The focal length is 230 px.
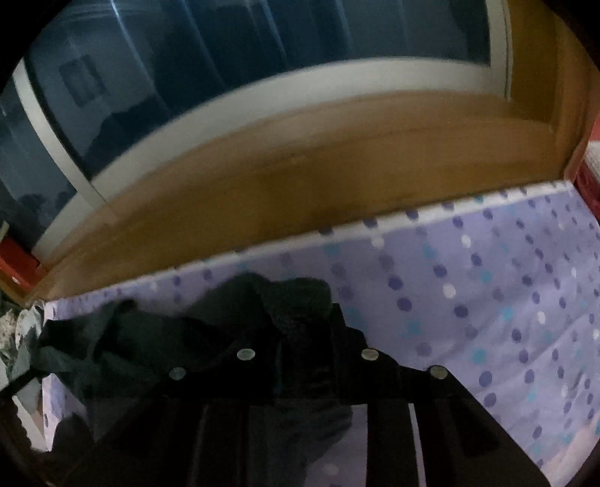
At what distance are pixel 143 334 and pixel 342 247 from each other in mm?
224

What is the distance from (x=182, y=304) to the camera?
21.3 cm

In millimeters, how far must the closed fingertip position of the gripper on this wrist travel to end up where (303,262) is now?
75

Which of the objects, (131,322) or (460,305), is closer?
(460,305)

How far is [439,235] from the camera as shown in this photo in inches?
7.06

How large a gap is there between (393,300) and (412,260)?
0.127 ft

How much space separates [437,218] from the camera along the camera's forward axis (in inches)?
7.49

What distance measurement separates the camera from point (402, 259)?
17.6 cm

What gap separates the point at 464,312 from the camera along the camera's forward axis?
138 mm

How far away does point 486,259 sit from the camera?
0.497 ft

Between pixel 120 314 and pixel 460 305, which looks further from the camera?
pixel 120 314

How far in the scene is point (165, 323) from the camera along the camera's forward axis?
192mm

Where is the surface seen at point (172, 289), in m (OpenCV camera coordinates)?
(-0.144, 0.042, 0.226)

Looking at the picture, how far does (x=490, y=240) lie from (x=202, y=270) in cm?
28.9

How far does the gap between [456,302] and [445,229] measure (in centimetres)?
7.1

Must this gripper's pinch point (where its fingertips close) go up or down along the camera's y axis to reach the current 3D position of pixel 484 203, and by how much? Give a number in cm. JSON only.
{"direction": "up", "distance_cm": 8.7}

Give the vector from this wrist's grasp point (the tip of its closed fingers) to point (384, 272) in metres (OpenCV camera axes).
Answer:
(0.065, -0.019, 0.046)

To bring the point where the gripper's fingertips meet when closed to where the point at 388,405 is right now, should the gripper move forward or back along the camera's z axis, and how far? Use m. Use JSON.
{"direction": "back", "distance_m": 0.076}

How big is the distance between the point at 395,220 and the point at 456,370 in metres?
0.142

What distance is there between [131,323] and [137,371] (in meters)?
0.060

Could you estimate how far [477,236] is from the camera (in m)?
0.166

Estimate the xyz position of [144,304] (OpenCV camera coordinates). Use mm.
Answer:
(-192, 65, 228)

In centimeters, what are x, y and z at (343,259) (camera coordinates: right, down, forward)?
(3.5, 0.7, 19.1)

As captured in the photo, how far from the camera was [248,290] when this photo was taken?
0.187 meters
